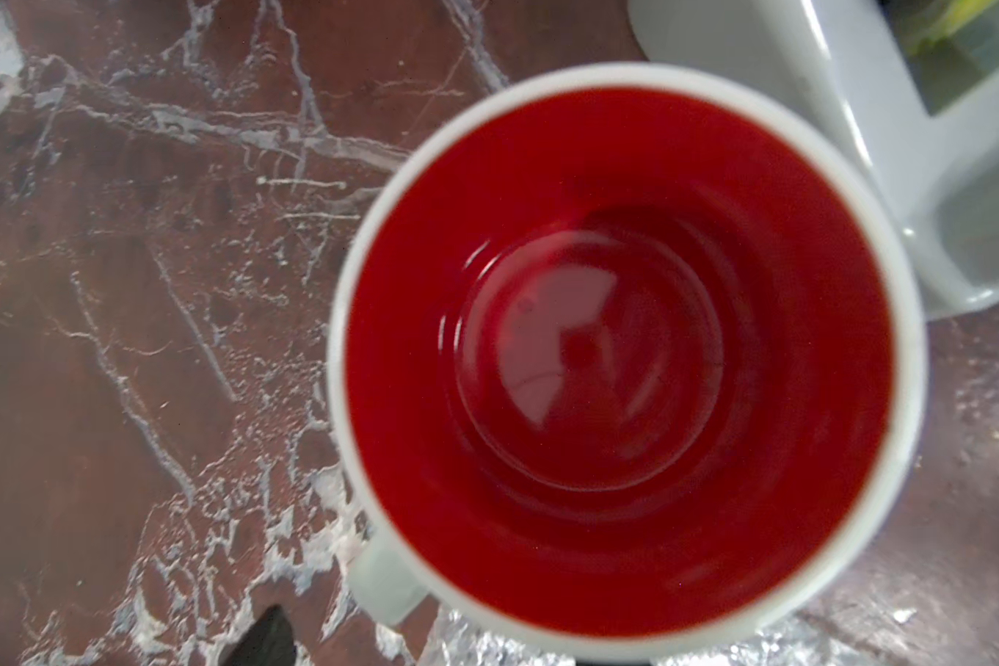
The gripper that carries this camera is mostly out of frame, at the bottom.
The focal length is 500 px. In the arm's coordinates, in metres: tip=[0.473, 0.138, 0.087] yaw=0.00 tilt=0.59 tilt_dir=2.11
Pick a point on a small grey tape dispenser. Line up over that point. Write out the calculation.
Small grey tape dispenser: pixel (807, 67)
Spot straight below the gripper: (504, 525)
Gap right in the image ~ 0.072 m
Gap up in the image ~ 0.105 m
Image right, in the arm's axes = (cos(yaw), sin(yaw)) = (cos(0.00), sin(0.00)) = (1.000, 0.000)
Image up, in the arm's axes = (-sin(yaw), cos(yaw)) = (0.000, 1.000)
Move = gap right * image right + gap up * image up = 0.072 * (1.000, 0.000) + 0.105 * (0.000, 1.000) = (0.072, 0.105) m
New position = tip + move = (0.473, 0.138) + (0.072, 0.105) = (0.545, 0.243) m
Distance to move = sqrt(0.072**2 + 0.105**2) = 0.127 m
Lined up already (within 0.02 m)? 0.127 >= 0.02, so no
